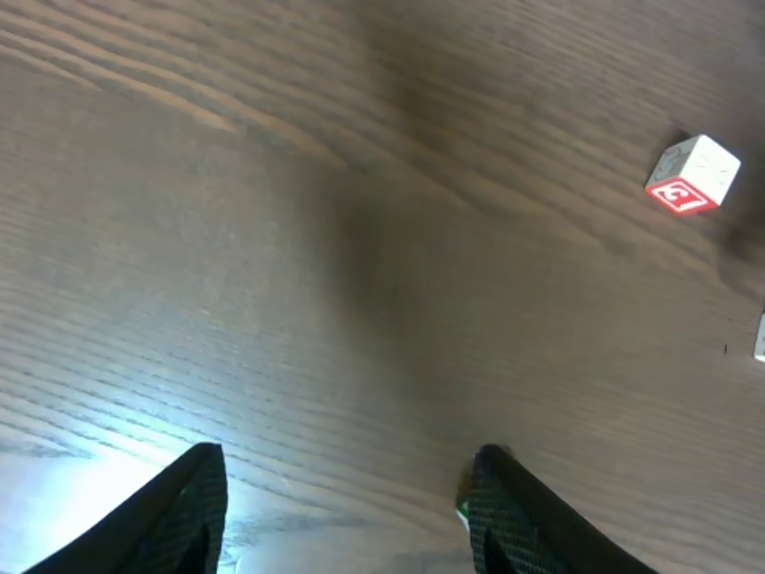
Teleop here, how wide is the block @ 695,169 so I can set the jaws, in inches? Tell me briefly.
The span of the block @ 695,169 from edge to edge is 1.7 in.
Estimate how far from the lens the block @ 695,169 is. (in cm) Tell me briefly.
Looking through the camera, the block @ 695,169 is about 28.5 cm away.
